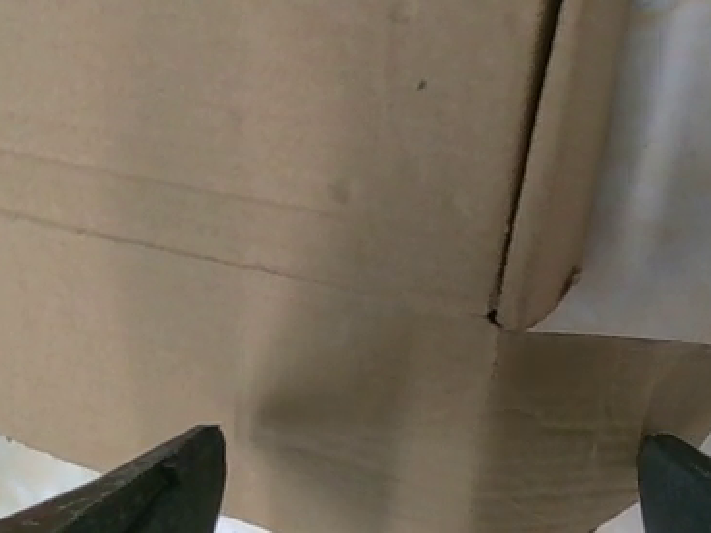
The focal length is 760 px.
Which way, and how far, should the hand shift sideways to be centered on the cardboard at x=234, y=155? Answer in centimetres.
left: 3.4 centimetres
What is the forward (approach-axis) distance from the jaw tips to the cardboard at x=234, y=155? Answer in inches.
1.4 inches
